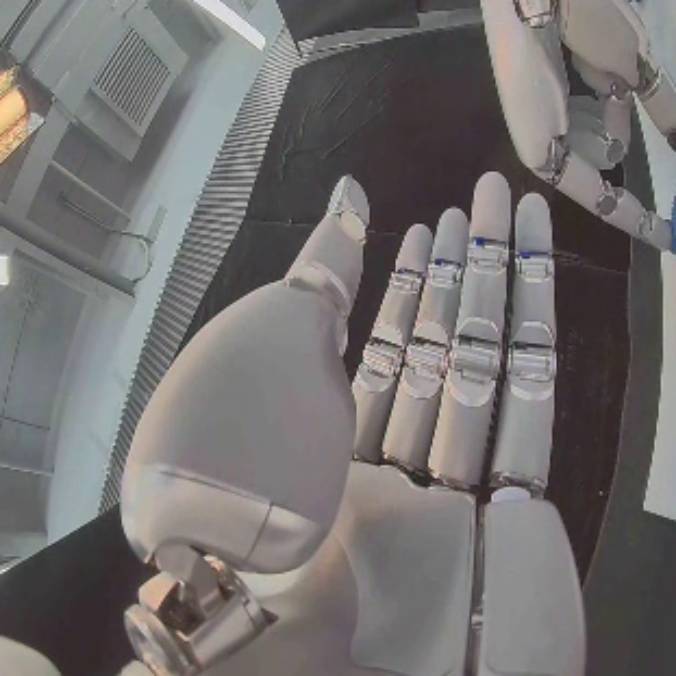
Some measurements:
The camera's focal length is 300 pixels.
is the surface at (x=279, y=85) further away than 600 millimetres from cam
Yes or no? Yes.
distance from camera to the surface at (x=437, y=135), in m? About 0.796 metres.
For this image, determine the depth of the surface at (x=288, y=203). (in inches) About 41.8 inches.
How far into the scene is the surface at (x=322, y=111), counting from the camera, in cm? About 106.6 centimetres.
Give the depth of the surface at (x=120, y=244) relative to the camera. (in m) About 1.812 metres.
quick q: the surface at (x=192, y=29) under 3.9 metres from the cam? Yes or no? Yes.
